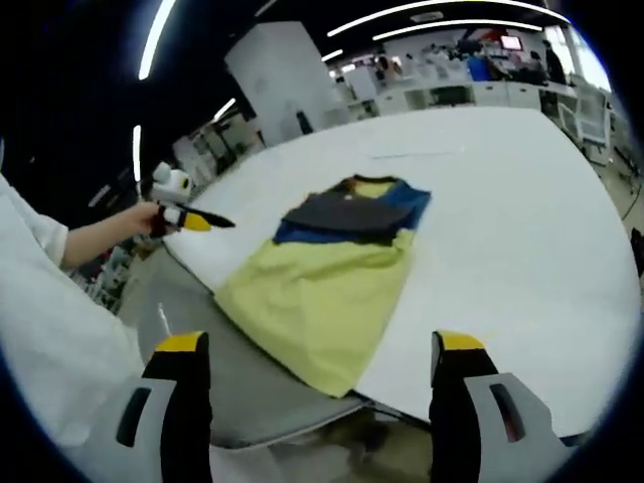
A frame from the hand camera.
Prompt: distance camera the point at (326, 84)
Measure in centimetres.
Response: 274.1 centimetres

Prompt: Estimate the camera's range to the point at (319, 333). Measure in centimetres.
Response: 26.3 centimetres

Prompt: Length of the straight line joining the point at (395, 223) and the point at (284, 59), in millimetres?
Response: 3390 millimetres

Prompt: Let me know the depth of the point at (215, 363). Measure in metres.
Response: 0.291 metres

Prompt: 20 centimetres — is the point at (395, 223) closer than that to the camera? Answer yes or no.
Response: No

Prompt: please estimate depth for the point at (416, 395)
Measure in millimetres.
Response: 162 millimetres

